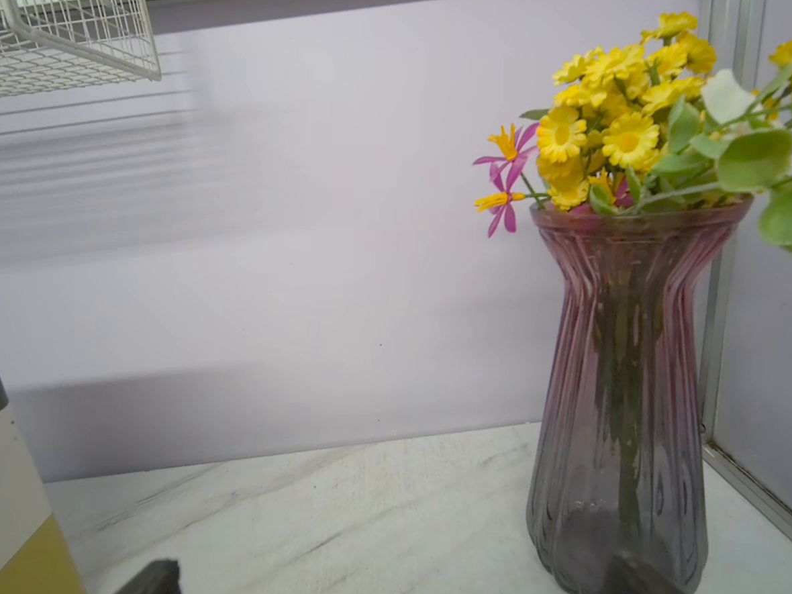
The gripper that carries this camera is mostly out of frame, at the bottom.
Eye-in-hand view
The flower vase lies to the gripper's right.
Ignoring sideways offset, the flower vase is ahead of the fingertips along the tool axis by 0.123 meters.
